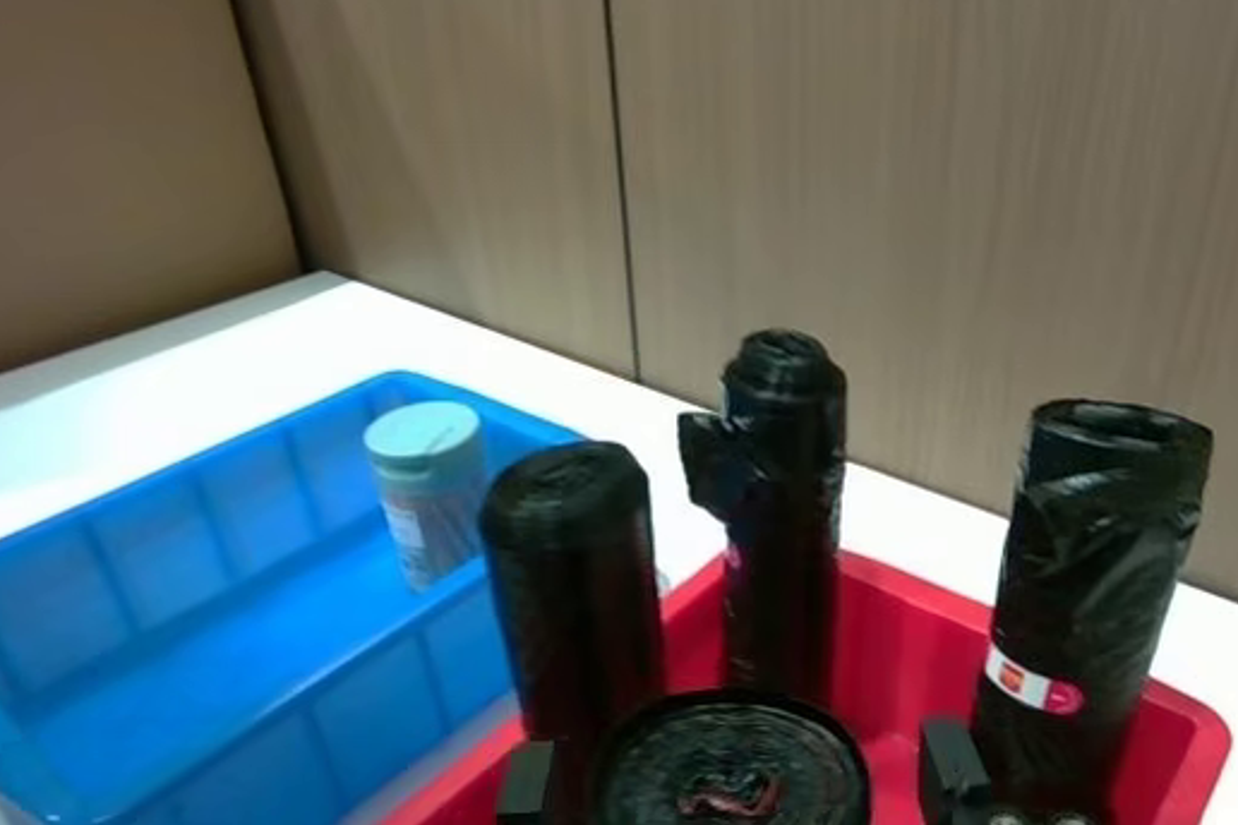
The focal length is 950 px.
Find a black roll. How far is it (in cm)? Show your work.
Pixel: (1114, 476)
Endpoints: (998, 590), (1163, 623)
Apparent size = sqrt((1163 - 998)^2 + (623 - 590)^2) = 168 px
Physical size ≈ 4.3 cm
Distance from the camera = focal length * physical size / apparent size = 950 * 4.3 / 168 = 24.3 cm
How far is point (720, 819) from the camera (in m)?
0.14
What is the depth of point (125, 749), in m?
0.37
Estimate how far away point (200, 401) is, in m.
0.62
